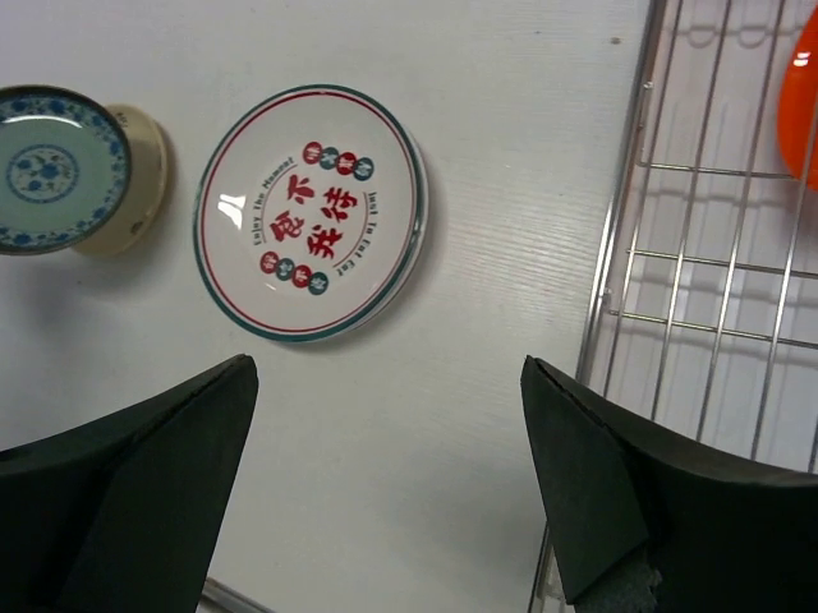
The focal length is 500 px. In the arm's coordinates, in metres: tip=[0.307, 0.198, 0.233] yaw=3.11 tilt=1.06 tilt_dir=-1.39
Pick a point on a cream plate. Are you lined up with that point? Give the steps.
Cream plate: at (311, 211)
Where the gripper would land if lowered vertically: (509, 377)
Error right in the picture ≈ -0.150 m
Error up in the picture ≈ 0.129 m
Picture right, in the arm's axes = (cos(yaw), sin(yaw)) = (cos(3.11), sin(3.11)) = (-1.000, 0.032)
Picture up, in the arm's axes = (-sin(yaw), cos(yaw)) = (-0.032, -1.000)
Move = error right * picture right + error up * picture up = -0.150 * (-1.000, 0.032) + 0.129 * (-0.032, -1.000) = (0.146, -0.134) m
Target = tip + move = (0.307, 0.198) + (0.146, -0.134) = (0.453, 0.064) m
Length of the move = sqrt(0.146^2 + (-0.134)^2) = 0.198 m
Lined up (within 0.02 m)? 0.198 >= 0.02, so no
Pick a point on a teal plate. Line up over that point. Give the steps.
Teal plate: at (64, 147)
Where the gripper would land if lowered vertically: (509, 377)
Error right in the picture ≈ -0.353 m
Error up in the picture ≈ 0.188 m
Picture right, in the arm's axes = (cos(yaw), sin(yaw)) = (cos(3.11), sin(3.11)) = (-1.000, 0.032)
Picture up, in the arm's axes = (-sin(yaw), cos(yaw)) = (-0.032, -1.000)
Move = error right * picture right + error up * picture up = -0.353 * (-1.000, 0.032) + 0.188 * (-0.032, -1.000) = (0.347, -0.199) m
Target = tip + move = (0.307, 0.198) + (0.347, -0.199) = (0.654, -0.001) m
Length of the move = sqrt(0.347^2 + (-0.199)^2) = 0.400 m
Lined up to begin with (within 0.02 m)? 0.400 >= 0.02, so no
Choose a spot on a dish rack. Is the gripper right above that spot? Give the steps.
Dish rack: at (699, 341)
Where the gripper would land if lowered vertically: (509, 377)
Error right in the picture ≈ 0.117 m
Error up in the picture ≈ 0.022 m
Picture right, in the arm's axes = (cos(yaw), sin(yaw)) = (cos(3.11), sin(3.11)) = (-1.000, 0.032)
Picture up, in the arm's axes = (-sin(yaw), cos(yaw)) = (-0.032, -1.000)
Move = error right * picture right + error up * picture up = 0.117 * (-1.000, 0.032) + 0.022 * (-0.032, -1.000) = (-0.118, -0.018) m
Target = tip + move = (0.307, 0.198) + (-0.118, -0.018) = (0.189, 0.180) m
Length of the move = sqrt((-0.118)^2 + (-0.018)^2) = 0.119 m
Lined up (within 0.02 m)? 0.119 >= 0.02, so no
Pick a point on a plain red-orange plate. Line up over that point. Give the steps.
Plain red-orange plate: at (799, 90)
Where the gripper would land if lowered vertically: (509, 377)
Error right in the picture ≈ 0.171 m
Error up in the picture ≈ 0.159 m
Picture right, in the arm's axes = (cos(yaw), sin(yaw)) = (cos(3.11), sin(3.11)) = (-1.000, 0.032)
Picture up, in the arm's axes = (-sin(yaw), cos(yaw)) = (-0.032, -1.000)
Move = error right * picture right + error up * picture up = 0.171 * (-1.000, 0.032) + 0.159 * (-0.032, -1.000) = (-0.176, -0.154) m
Target = tip + move = (0.307, 0.198) + (-0.176, -0.154) = (0.131, 0.044) m
Length of the move = sqrt((-0.176)^2 + (-0.154)^2) = 0.234 m
Lined up to begin with (within 0.02 m)? 0.234 >= 0.02, so no
